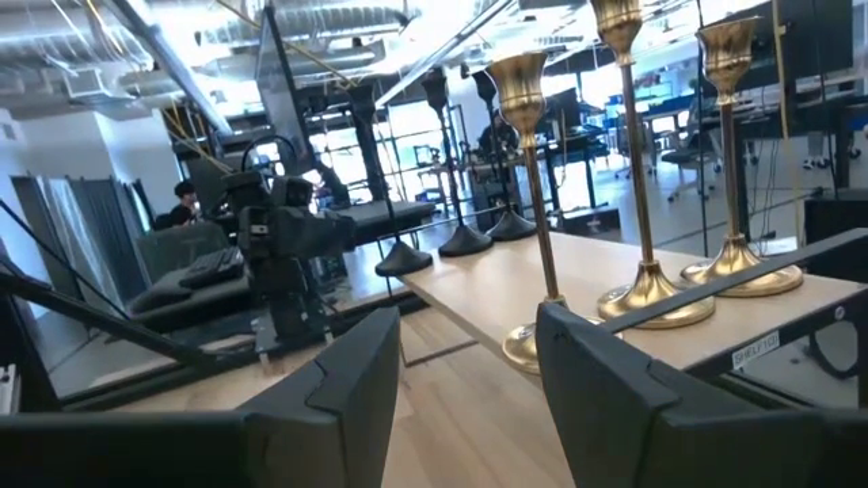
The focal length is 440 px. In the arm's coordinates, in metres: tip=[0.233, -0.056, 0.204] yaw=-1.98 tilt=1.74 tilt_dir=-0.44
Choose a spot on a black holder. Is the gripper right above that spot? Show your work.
Black holder: pixel (404, 262)
Going straight down, the gripper lands: below the image
Error right in the image ≈ -0.055 m
Error up in the image ≈ 0.381 m
Image right, in the arm's axes = (cos(yaw), sin(yaw)) = (cos(-1.98), sin(-1.98)) = (-0.398, -0.917)
Image up, in the arm's axes = (-sin(yaw), cos(yaw)) = (0.917, -0.398)
Move = error right × image right + error up × image up = -0.055 × (-0.398, -0.917) + 0.381 × (0.917, -0.398) = (0.371, -0.101) m
New position = tip + move = (0.233, -0.056) + (0.371, -0.101) = (0.604, -0.157) m
Length of the move = √(0.371² + (-0.101)²) = 0.385 m
Lined up (within 0.02 m)? 0.385 ≥ 0.02, so no
